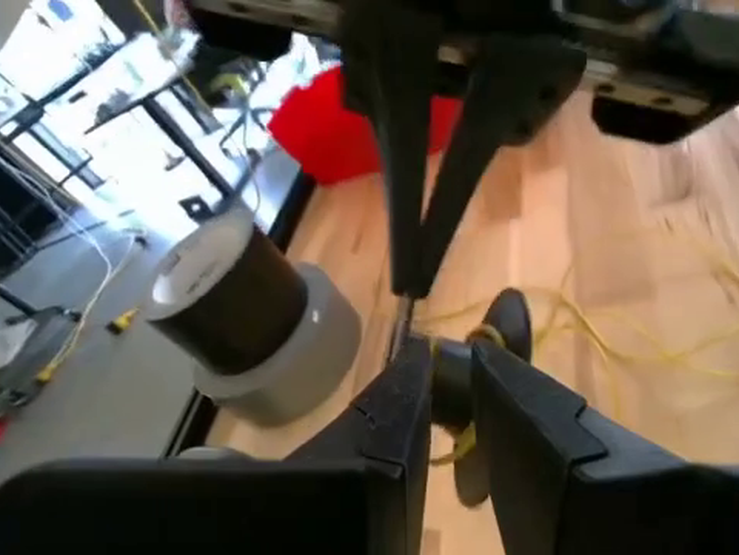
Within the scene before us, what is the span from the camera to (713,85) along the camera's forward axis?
0.484ft

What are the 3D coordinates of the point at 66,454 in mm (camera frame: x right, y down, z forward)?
(-1255, 733, 2110)

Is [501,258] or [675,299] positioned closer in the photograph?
[675,299]

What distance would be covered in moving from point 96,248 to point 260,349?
153.78 inches

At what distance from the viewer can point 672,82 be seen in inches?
6.02

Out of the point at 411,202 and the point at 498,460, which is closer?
the point at 498,460

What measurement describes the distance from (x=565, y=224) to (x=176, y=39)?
2.74 metres

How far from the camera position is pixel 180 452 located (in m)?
0.38

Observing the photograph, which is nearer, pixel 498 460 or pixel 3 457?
pixel 498 460

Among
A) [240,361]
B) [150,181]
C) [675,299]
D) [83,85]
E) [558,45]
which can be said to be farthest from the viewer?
[150,181]

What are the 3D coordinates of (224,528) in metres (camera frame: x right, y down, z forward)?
(-0.011, 0.018, 0.037)

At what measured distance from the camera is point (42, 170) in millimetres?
3830

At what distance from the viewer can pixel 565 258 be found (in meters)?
0.36

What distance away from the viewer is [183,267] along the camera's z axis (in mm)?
403

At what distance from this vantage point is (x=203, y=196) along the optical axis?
332.5cm

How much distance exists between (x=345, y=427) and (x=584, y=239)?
344 millimetres

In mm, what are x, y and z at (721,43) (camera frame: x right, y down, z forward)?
(99, -66, 135)

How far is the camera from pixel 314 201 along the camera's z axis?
63.8 centimetres

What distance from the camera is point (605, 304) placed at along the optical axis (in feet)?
1.04

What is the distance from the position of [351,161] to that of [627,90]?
0.46 metres

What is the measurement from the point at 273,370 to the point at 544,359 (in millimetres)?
192

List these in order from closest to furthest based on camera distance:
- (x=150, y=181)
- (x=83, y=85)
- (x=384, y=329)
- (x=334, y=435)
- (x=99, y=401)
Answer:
(x=334, y=435), (x=384, y=329), (x=99, y=401), (x=83, y=85), (x=150, y=181)

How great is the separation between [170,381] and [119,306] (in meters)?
1.05
